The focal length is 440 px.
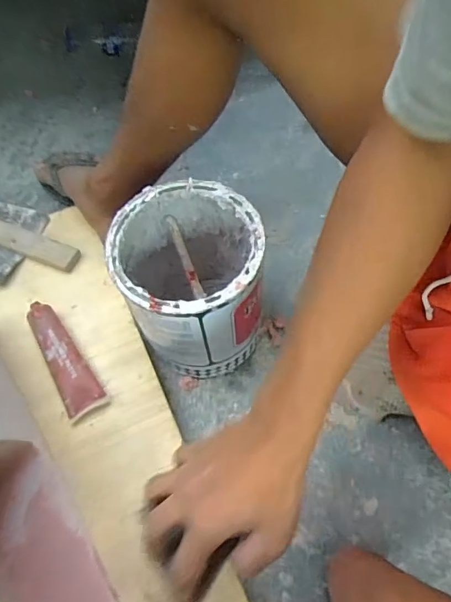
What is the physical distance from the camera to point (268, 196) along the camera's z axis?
762mm

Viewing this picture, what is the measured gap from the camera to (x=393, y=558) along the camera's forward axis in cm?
48.9

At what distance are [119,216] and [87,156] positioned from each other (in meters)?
0.359

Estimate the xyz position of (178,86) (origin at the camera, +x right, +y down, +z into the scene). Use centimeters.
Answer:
(-5.5, -25.0, 50.9)

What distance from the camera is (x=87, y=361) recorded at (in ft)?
1.919

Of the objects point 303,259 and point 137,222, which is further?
point 303,259

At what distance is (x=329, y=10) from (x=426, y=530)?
557 mm

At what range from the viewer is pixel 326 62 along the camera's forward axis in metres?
0.420

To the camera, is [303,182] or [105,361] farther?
[303,182]

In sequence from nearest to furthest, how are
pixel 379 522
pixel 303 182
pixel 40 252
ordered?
1. pixel 379 522
2. pixel 40 252
3. pixel 303 182

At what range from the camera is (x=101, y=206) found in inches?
25.58

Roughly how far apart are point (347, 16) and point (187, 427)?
0.487 metres

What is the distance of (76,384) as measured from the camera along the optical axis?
1.808ft

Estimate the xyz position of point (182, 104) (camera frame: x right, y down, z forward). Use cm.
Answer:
(-5.2, -23.9, 53.2)

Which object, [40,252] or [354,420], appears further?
[40,252]

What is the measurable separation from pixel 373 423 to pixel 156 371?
0.955 ft

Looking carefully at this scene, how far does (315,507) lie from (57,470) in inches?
11.95

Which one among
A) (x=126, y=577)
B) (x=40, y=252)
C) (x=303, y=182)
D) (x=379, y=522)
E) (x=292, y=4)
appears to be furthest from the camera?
(x=303, y=182)

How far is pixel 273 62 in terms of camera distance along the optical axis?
0.424 metres

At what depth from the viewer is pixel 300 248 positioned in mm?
706

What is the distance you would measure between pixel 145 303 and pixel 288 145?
560mm

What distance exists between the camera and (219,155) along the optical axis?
2.638ft

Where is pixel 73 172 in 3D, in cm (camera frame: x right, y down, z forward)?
(-24.6, -20.8, 70.9)
